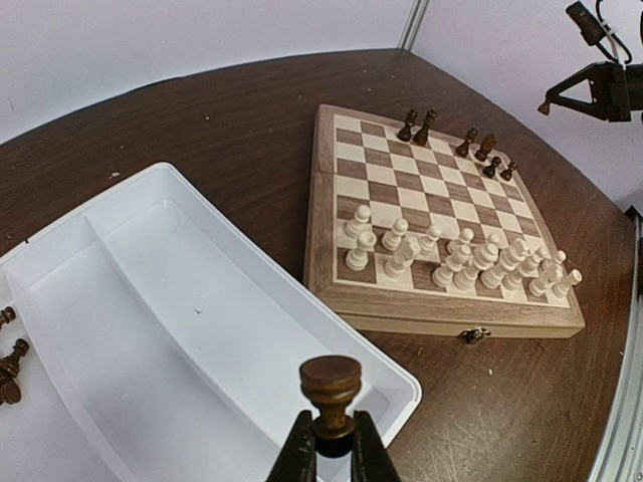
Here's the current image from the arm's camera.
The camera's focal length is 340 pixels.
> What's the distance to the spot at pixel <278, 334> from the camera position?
232 mm or so.
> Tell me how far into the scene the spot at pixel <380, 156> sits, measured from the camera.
The depth is 356 mm.
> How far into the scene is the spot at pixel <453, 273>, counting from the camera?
That's 275 mm.
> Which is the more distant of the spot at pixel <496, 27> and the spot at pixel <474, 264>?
the spot at pixel <496, 27>
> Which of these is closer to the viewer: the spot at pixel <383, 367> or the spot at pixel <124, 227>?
That would be the spot at pixel <383, 367>.
